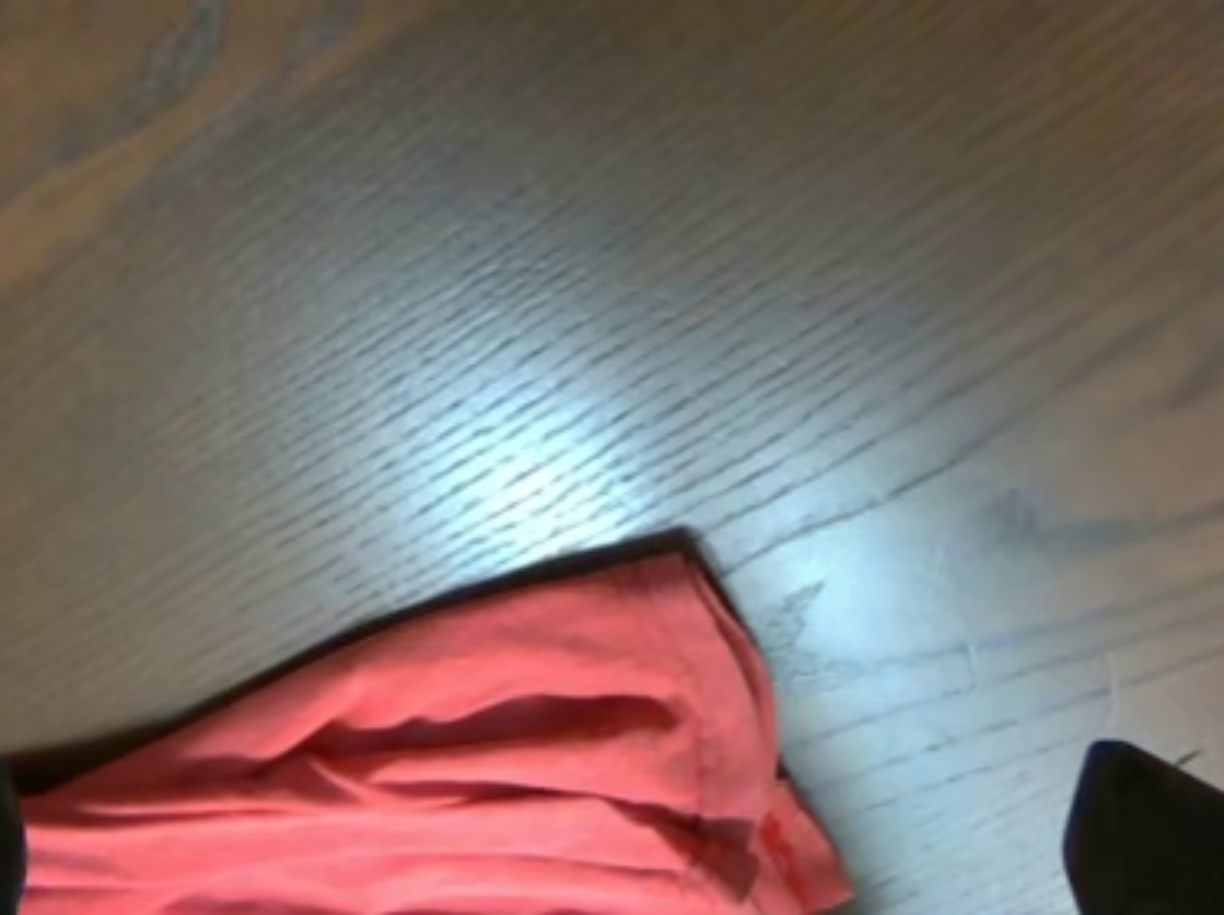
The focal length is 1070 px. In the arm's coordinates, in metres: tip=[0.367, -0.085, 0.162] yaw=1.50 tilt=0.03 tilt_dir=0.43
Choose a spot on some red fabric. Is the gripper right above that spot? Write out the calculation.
Red fabric: pixel (474, 837)
Spot straight below the gripper: (527, 266)
Offset right in the image ≈ -0.016 m
Offset up in the image ≈ -0.185 m
Image right, in the arm's axes = (cos(yaw), sin(yaw)) = (cos(1.50), sin(1.50)) = (0.071, 0.997)
Image up, in the arm's axes = (-sin(yaw), cos(yaw)) = (-0.997, 0.071)
Move = offset right × image right + offset up × image up = -0.016 × (0.071, 0.997) + (-0.185) × (-0.997, 0.071) = (0.183, -0.029) m
Goal = tip + move = (0.367, -0.085) + (0.183, -0.029) = (0.550, -0.114) m
Length of the move = √(0.183² + (-0.029)²) = 0.185 m
Lined up (within 0.02 m)? 0.185 ≥ 0.02, so no
